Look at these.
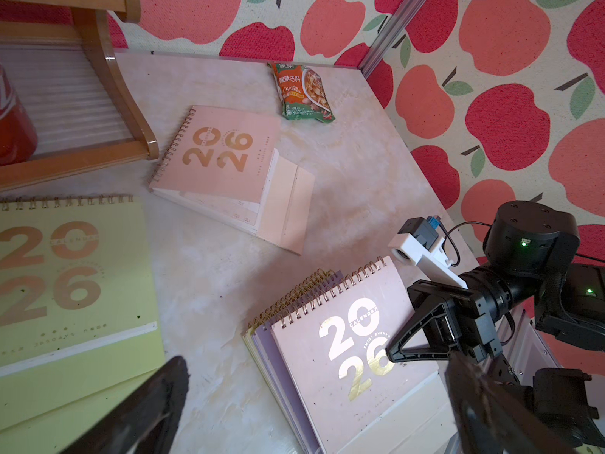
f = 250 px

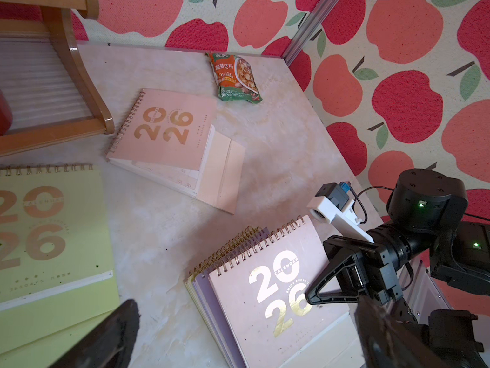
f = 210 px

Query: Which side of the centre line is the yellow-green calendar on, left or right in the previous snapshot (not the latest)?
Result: Left.
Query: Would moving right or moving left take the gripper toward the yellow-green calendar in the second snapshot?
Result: Left.
